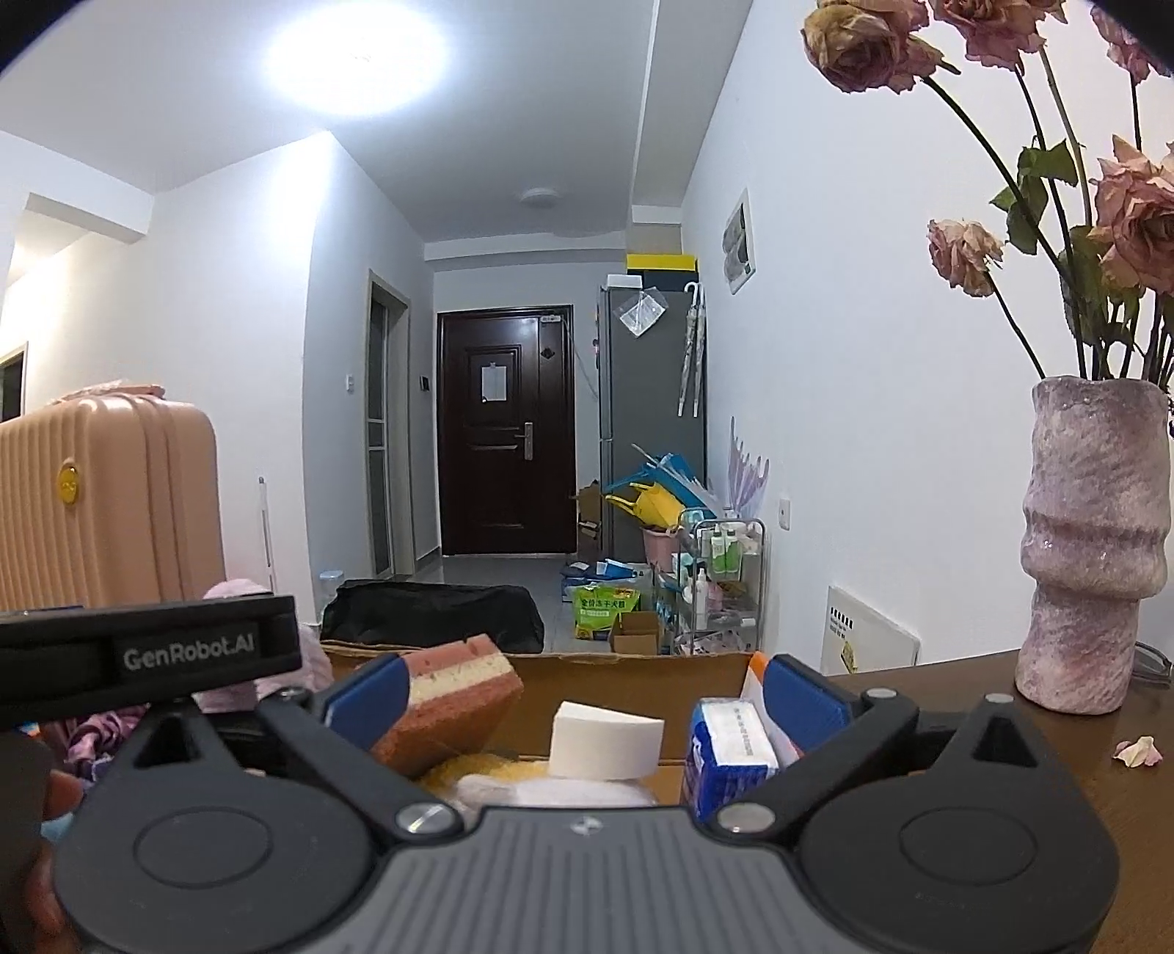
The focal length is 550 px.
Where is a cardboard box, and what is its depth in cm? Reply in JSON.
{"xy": [637, 630], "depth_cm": 206.5}
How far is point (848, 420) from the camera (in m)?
1.15
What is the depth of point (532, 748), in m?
0.29
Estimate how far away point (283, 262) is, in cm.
219.7
